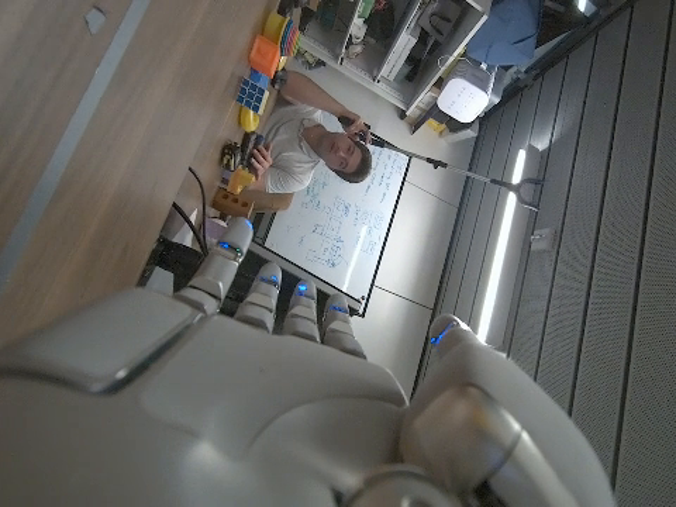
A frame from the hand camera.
Question: How much farther away does point (496, 311) sit than point (599, 195)?
a: 0.32 m
b: 0.56 m
Answer: a: 0.32 m

Question: How much farther away does point (595, 185) sit than point (664, 180)?
a: 0.11 m
b: 0.32 m
c: 0.22 m
d: 0.15 m
Answer: b: 0.32 m

Question: How much farther away does point (471, 189) sit than point (530, 324)?
a: 0.97 m
b: 0.61 m
Answer: a: 0.97 m

Question: Distance of point (473, 293) from the lens?
a: 3.52 m
b: 2.14 m
c: 1.30 m
Answer: b: 2.14 m

Question: Could you work out the distance between point (599, 195) and point (473, 293)?
a: 0.47 m
b: 0.92 m
Answer: b: 0.92 m

Question: How far is point (471, 189) located from point (664, 180)?
a: 2.91 m
b: 1.44 m
Answer: b: 1.44 m

